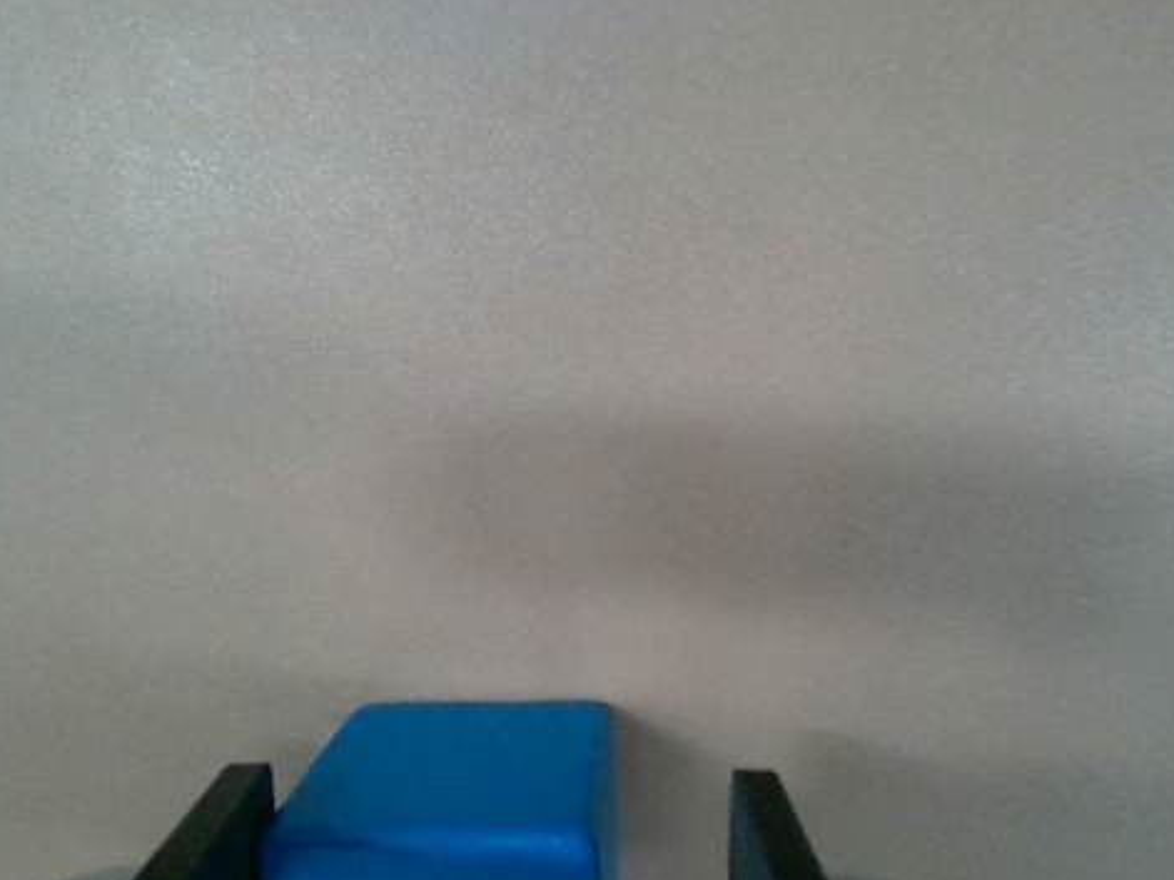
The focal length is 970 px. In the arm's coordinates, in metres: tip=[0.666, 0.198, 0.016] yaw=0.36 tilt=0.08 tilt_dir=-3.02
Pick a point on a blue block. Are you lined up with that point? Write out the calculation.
Blue block: at (444, 868)
Where the gripper would land: (511, 808)
Offset right in the picture ≈ -0.005 m
Offset up in the picture ≈ 0.005 m (measured parallel to the ground, though from here the point appears below the landing spot)
Picture right, in the arm's axes = (cos(yaw), sin(yaw)) = (cos(0.36), sin(0.36)) = (0.936, 0.352)
Picture up, in the arm's axes = (-sin(yaw), cos(yaw)) = (-0.352, 0.936)
Move = offset right × picture right + offset up × picture up = -0.005 × (0.936, 0.352) + 0.005 × (-0.352, 0.936) = (-0.006, 0.003) m
New position = tip + move = (0.666, 0.198) + (-0.006, 0.003) = (0.660, 0.201) m
Distance to move = √((-0.006)² + 0.003²) = 0.007 m
Lined up (within 0.02 m)? 0.007 < 0.02, so yes
